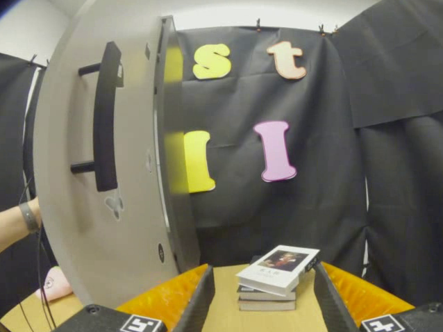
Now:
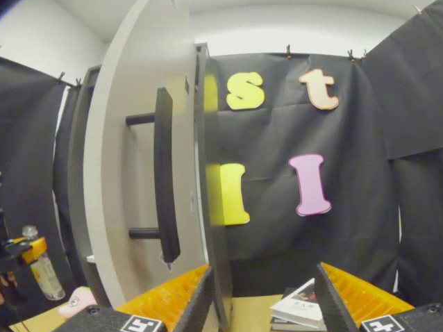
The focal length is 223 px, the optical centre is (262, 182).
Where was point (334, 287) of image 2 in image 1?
on the gripper
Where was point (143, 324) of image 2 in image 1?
on the gripper
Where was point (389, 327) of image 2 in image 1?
on the gripper
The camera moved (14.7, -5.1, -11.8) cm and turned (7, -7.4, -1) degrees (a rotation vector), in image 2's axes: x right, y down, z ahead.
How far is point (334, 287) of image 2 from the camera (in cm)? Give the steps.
Same point in image 1: it moves with the camera, so can't triangulate
Estimated depth ≈ 11.1 cm
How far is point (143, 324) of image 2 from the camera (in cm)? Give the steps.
Same point in image 1: it moves with the camera, so can't triangulate
Estimated depth ≈ 6.4 cm
